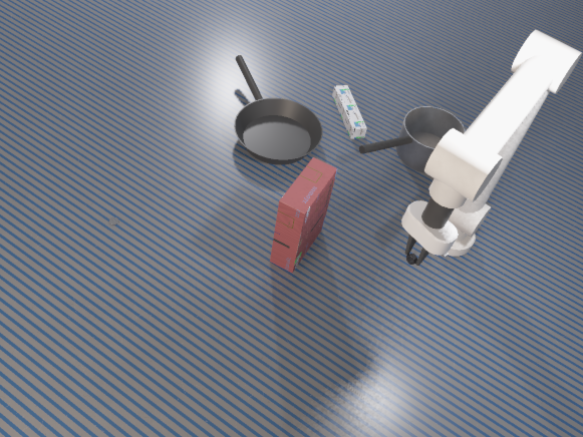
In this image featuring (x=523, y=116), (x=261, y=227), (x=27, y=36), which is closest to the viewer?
(x=523, y=116)

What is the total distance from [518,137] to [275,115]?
2.378ft

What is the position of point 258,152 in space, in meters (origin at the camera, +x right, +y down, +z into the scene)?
(-0.088, -0.176, 1.634)

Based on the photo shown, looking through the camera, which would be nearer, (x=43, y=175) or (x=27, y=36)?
(x=43, y=175)

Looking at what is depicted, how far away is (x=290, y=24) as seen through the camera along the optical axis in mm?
2022

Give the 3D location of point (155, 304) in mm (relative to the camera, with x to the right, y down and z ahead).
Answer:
(-294, 185, 1323)

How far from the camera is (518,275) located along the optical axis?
1.485 meters

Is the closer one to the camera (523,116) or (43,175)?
(523,116)

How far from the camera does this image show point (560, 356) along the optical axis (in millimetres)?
1357

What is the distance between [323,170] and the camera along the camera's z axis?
1.321 m

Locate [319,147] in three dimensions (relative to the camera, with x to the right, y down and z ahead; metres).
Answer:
(0.077, -0.195, 1.679)

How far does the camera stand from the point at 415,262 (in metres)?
1.174

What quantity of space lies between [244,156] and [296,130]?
0.180 m

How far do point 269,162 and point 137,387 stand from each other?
2.208ft

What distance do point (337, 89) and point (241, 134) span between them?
1.099ft

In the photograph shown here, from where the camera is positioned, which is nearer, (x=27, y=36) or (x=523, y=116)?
(x=523, y=116)

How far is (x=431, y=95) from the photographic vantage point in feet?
6.160

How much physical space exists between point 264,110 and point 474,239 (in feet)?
2.204

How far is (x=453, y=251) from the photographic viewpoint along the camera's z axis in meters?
1.478

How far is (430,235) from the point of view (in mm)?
1071

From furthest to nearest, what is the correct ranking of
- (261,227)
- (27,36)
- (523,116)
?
(27,36)
(261,227)
(523,116)

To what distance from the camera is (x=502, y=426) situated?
1240 mm

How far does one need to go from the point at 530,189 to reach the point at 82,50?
1.349m
